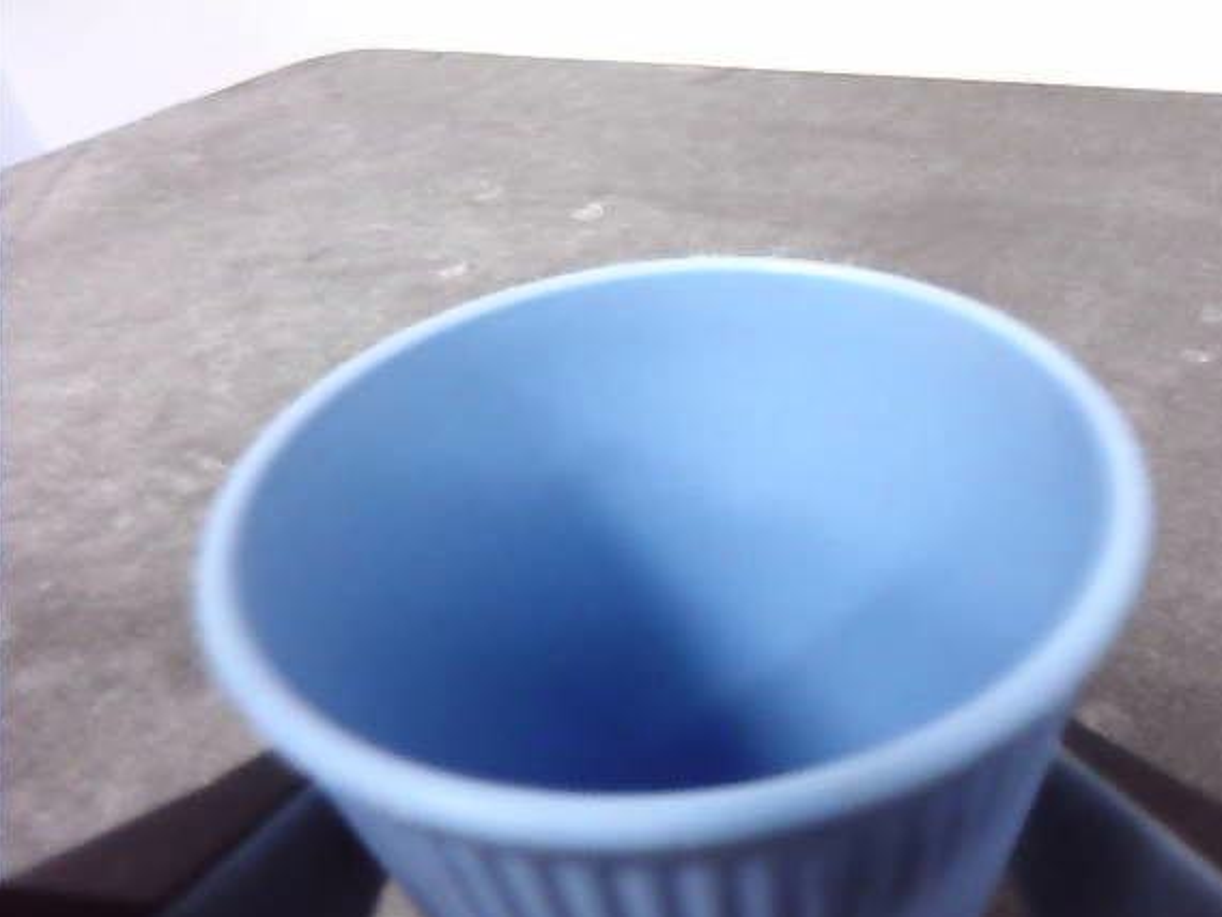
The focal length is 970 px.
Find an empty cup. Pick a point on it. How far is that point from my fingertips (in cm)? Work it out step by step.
Where the fingertips would meet: at (702, 700), depth: about 13.4 cm
Empty cup: at (687, 560), depth: about 13.6 cm
Ahead = object depth - fingertip depth = 13.6 - 13.4 = 0.2 cm
Right of the fingertips: about -0.2 cm
Down from the fingertips: about -1.9 cm
Distance = sqrt(ahead^2 + right^2 + down^2) = sqrt(0.2^2 + (-0.2)^2 + (-1.9)^2) = 1.9 cm
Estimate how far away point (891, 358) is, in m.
0.112
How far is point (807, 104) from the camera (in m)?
0.520
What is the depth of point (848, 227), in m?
0.394
